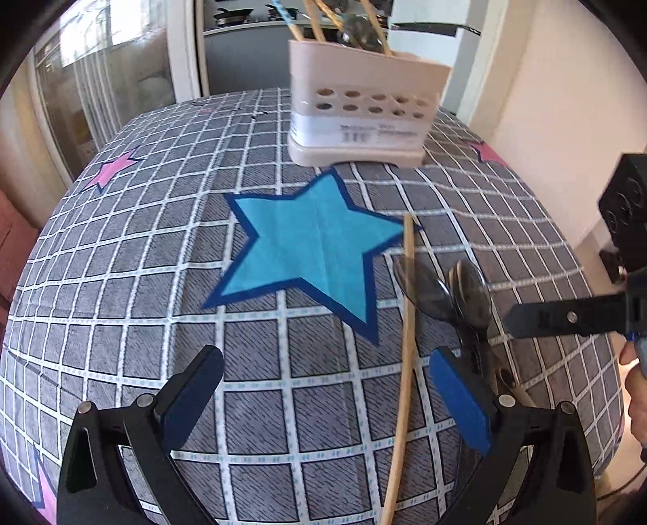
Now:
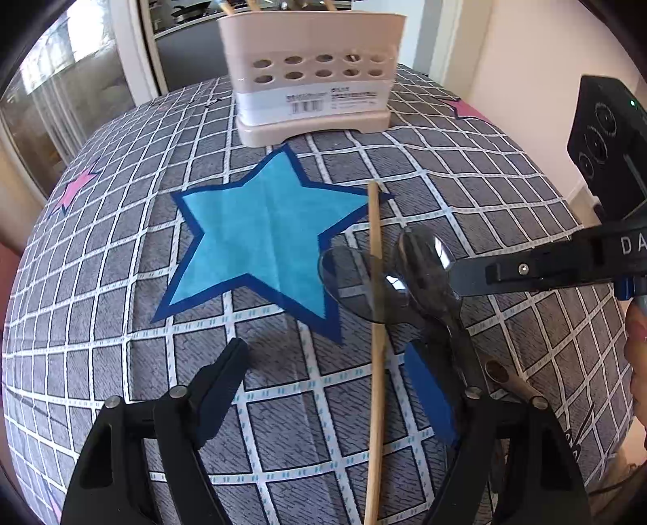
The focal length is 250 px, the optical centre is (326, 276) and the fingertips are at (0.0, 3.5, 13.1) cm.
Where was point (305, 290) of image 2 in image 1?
[350, 298]
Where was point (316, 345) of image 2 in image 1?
[357, 344]
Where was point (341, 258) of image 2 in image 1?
[380, 275]
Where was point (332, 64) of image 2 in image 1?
[384, 102]
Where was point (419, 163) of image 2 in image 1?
[446, 202]
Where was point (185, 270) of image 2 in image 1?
[239, 266]
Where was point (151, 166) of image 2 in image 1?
[200, 164]
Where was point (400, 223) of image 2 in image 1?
[428, 252]
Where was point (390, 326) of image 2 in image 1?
[417, 334]
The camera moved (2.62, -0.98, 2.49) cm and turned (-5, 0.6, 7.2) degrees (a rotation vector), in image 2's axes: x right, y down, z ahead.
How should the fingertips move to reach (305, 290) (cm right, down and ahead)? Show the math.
In image 1: (350, 298)
Lens distortion: small
Corrected for the turn = (350, 298) rotated by (5, -0.6, -7.2) degrees = (348, 273)
Shift in x = 348 - 305 = 43 px
Pixels from centre = 348 - 326 = 22 px
Depth = (focal length * move right - pixels from centre * move ahead) / shift = (250 * 2.62 - 22 * 2.49) / 43 = (655 - 54.78) / 43 = 600.22 / 43 = 14.0 cm
Right of the camera = (x - centre x) * depth / focal length = (305 - 326) * 14.0 / 250 = -1.2 cm
Down from the camera = (y - centre y) * depth / focal length = (290 - 276) * 14.0 / 250 = 0.8 cm
Offset = (right, down, depth) - fingertips = (-1.2, 0.8, 14.0) - (0.0, 3.5, 13.1) = (-1.2, -2.7, 0.9) cm
If I closed now, would that point be between the fingertips? no
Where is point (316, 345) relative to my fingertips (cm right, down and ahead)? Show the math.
In image 1: (357, 344)
Lens distortion: small
Corrected for the turn = (357, 344) rotated by (5, -0.6, -7.2) degrees = (361, 317)
Shift in x = 361 - 316 = 45 px
Pixels from centre = 361 - 326 = 35 px
Depth = (focal length * move right - pixels from centre * move ahead) / shift = (250 * 2.62 - 35 * 2.49) / 45 = (655 - 87.15) / 45 = 567.85 / 45 = 12.6 cm
Right of the camera = (x - centre x) * depth / focal length = (316 - 326) * 12.6 / 250 = -0.5 cm
Down from the camera = (y - centre y) * depth / focal length = (345 - 276) * 12.6 / 250 = 3.5 cm
Offset = (right, down, depth) - fingertips = (-0.5, 3.5, 12.6) - (0.0, 3.5, 13.1) = (-0.5, 0.0, -0.5) cm
If I closed now, would that point be between the fingertips? yes
